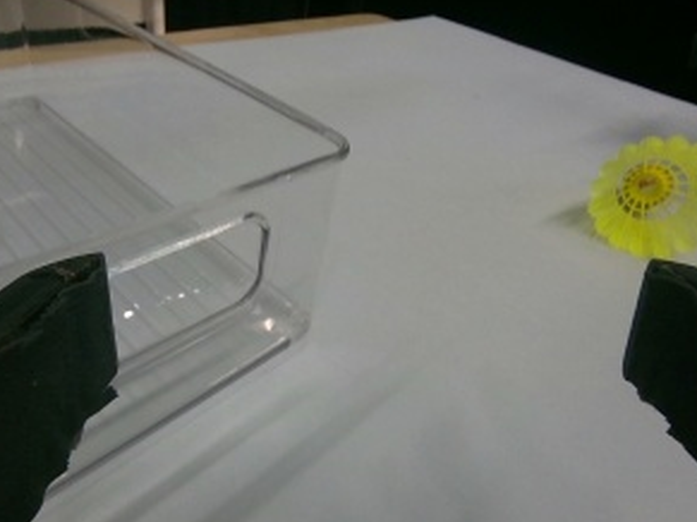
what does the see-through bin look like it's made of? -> clear plastic
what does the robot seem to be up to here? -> it looks like it may be getting ready to pick up the yellow shuttlecock and put it in the clear bin.
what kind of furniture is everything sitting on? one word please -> table
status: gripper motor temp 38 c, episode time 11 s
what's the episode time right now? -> 11 s
Depth of the shuttlecock located at x=664, y=197 from the viewer? Measure in centimeters. -> 28.7 centimeters
